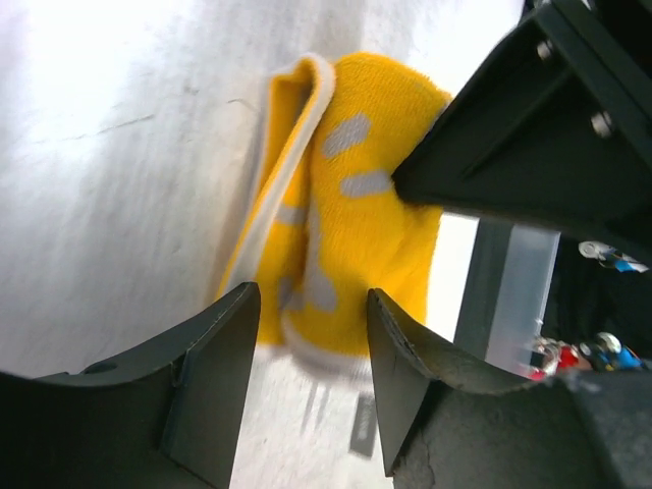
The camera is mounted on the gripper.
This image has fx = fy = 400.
> Relative to the gripper, is the small label located at (x=363, y=437) on the left? Write 1 for yes and 0 for no.
0
> tool tip to the yellow towel located at (x=329, y=234), distance please
Report lengths in centimeters. Digits only.
2.4
